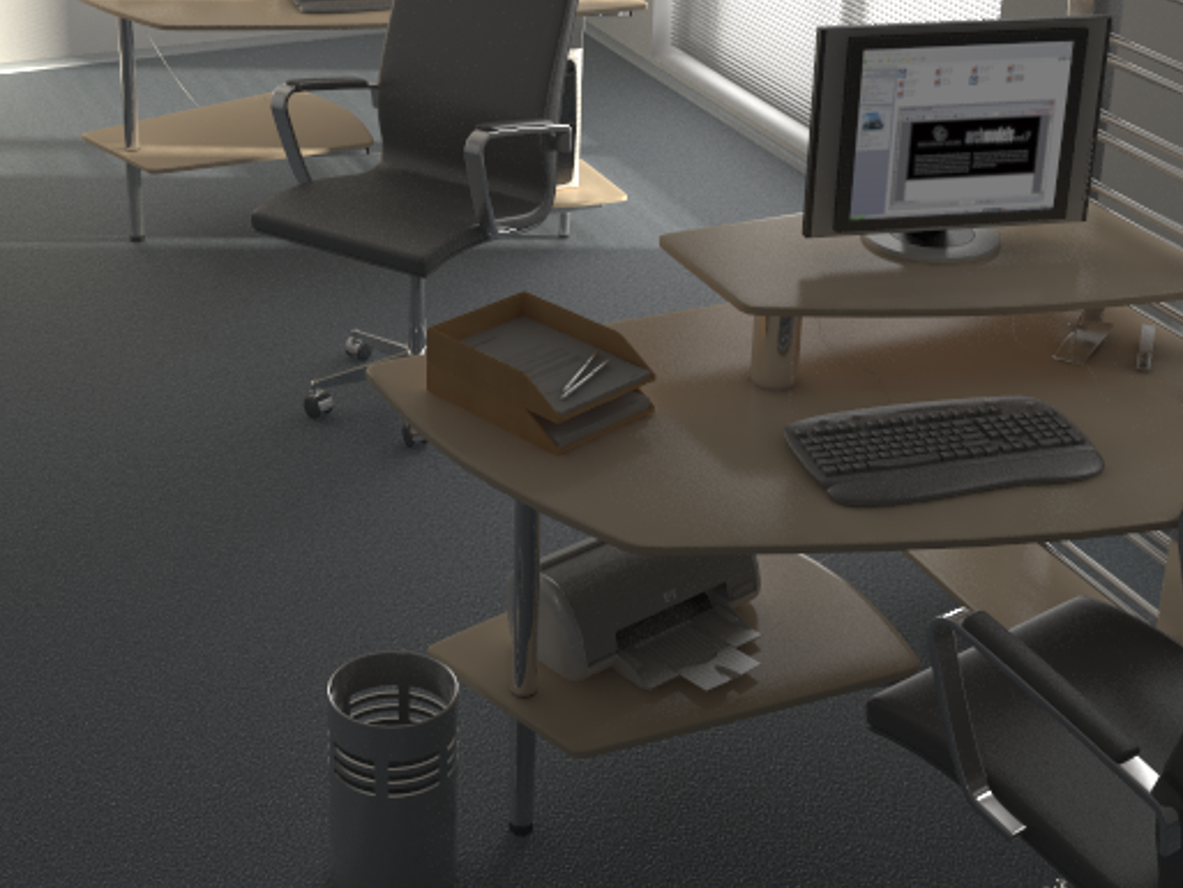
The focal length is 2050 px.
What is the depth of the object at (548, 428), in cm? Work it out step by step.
Opposite edges: (427, 388), (651, 405)
True size ≈ 37.0 cm
Apparent size = √((651 − 427)² + (405 − 388)²) = 225 px
Distance = focal length × true size / apparent size = 2050 × 37.0 / 225 = 337.1 cm
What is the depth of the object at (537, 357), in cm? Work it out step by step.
Opposite edges: (429, 329), (649, 381)
True size ≈ 37.1 cm
Apparent size = √((649 − 429)² + (381 − 329)²) = 226 px
Distance = focal length × true size / apparent size = 2050 × 37.1 / 226 = 336.5 cm
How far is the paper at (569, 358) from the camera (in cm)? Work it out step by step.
Opposite edges: (465, 338), (650, 378)
True size ≈ 31.2 cm
Apparent size = √((650 − 465)² + (378 − 338)²) = 189 px
Distance = focal length × true size / apparent size = 2050 × 31.2 / 189 = 338.4 cm
